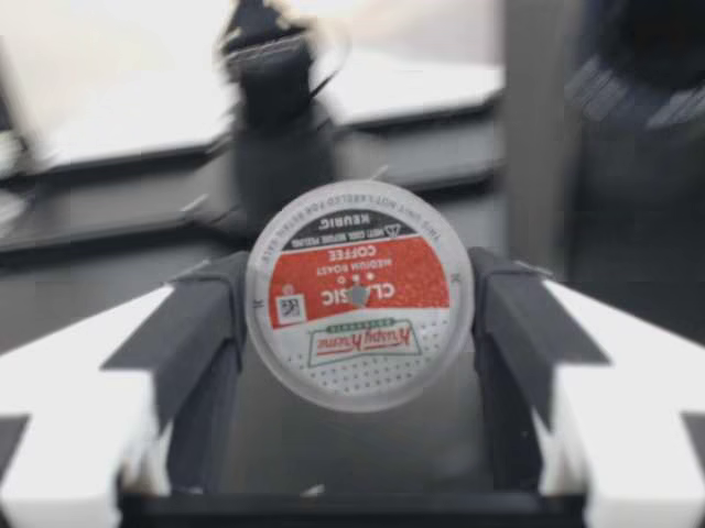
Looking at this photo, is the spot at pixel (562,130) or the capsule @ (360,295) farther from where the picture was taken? The spot at pixel (562,130) is further away.
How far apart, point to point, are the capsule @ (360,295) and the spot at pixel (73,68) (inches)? About 38.7 inches, straight-line.
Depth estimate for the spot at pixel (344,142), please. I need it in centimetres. About 81.8 centimetres from the camera.
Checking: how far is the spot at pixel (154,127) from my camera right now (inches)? 38.2 inches, roughly.
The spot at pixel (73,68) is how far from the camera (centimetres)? The camera is 97.3 centimetres from the spot at pixel (73,68).
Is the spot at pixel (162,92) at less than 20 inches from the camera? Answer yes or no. no
